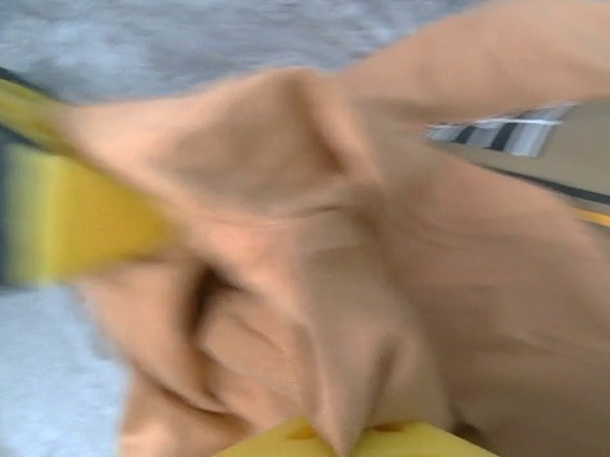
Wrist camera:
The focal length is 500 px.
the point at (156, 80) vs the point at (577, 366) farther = point at (156, 80)
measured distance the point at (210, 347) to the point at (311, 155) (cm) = 5.9
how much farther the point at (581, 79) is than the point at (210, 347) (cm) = 5.3
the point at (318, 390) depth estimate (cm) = 7.7
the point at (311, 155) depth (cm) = 12.7
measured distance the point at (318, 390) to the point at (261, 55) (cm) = 30.3
